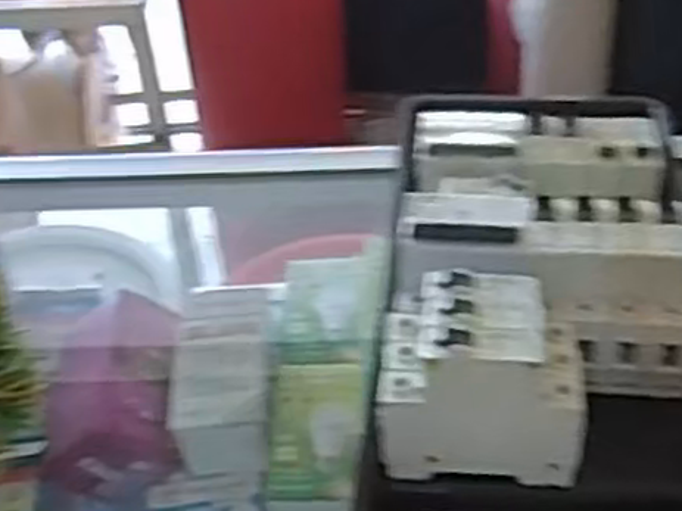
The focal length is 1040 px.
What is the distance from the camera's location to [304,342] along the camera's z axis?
2.195ft

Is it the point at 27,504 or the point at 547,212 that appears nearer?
the point at 547,212

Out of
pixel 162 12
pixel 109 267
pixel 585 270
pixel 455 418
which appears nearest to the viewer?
pixel 455 418

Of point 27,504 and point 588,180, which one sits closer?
point 588,180

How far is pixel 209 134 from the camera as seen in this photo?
5.438 ft

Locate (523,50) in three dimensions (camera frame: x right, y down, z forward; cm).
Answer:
(25.3, -28.3, 142.0)

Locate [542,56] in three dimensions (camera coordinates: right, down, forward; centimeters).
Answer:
(27.2, -26.8, 138.0)

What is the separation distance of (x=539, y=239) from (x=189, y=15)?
3.868 ft

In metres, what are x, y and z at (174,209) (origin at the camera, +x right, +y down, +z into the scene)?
(-0.250, -0.070, 1.584)

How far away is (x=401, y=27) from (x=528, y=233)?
1370 millimetres

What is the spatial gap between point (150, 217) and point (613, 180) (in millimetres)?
1123

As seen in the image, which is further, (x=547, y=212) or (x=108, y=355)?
(x=108, y=355)

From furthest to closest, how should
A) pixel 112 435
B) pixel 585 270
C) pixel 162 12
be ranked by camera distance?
pixel 162 12 > pixel 112 435 > pixel 585 270

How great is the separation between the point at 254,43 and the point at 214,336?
1.03 metres

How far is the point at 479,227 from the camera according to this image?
17.48 inches

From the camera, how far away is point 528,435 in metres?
0.40

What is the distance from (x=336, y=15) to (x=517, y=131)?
1097mm

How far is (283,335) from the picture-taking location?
2.213 feet

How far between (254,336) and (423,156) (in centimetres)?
16.9

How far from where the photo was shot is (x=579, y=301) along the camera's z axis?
0.45m

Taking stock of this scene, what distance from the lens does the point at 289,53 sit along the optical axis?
5.403 feet

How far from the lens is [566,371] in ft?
1.33

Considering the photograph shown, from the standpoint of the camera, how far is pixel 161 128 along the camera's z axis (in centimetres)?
144.2
